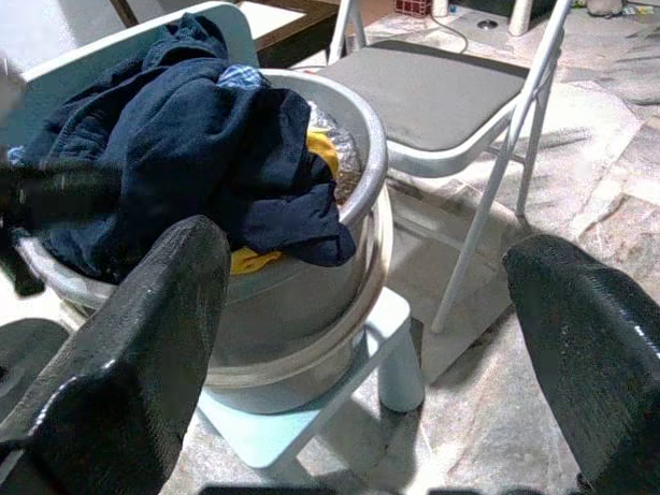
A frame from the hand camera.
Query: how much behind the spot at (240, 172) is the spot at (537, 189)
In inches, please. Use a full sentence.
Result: Relative to the spot at (240, 172), the spot at (537, 189) is further back by 33.2 inches.
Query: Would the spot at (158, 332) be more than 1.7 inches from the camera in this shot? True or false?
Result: True
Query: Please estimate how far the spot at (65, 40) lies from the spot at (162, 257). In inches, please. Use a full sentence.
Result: The distance from the spot at (65, 40) to the spot at (162, 257) is 50.1 inches.
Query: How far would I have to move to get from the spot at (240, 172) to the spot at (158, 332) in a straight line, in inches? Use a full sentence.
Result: From the spot at (240, 172) to the spot at (158, 332) it is 8.9 inches.
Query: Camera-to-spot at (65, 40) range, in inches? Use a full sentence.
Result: In camera coordinates, the spot at (65, 40) has a depth of 41.9 inches.
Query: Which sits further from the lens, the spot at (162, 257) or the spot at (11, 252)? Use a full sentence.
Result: Of the spot at (11, 252) and the spot at (162, 257), the camera is farther from the spot at (11, 252).
